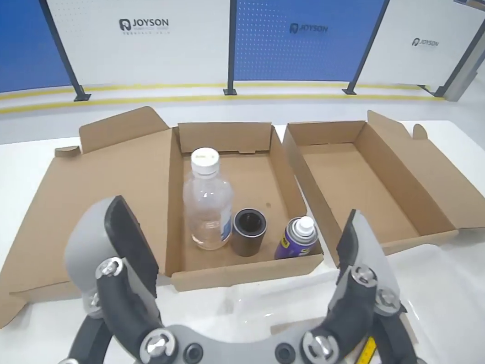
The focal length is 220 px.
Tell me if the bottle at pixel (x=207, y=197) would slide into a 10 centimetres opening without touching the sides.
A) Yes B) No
A
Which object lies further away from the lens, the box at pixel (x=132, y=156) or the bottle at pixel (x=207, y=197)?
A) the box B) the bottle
A
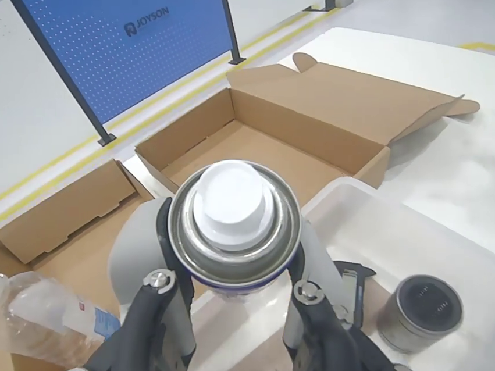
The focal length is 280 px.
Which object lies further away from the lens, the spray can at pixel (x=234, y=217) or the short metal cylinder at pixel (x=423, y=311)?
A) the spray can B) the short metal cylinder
B
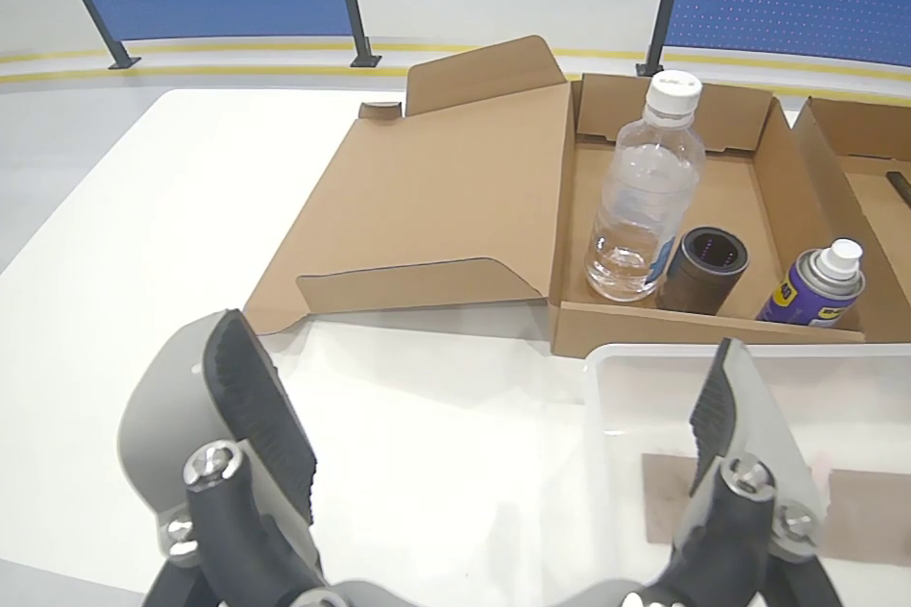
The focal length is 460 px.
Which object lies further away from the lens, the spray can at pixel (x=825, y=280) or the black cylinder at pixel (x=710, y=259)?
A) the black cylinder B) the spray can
A
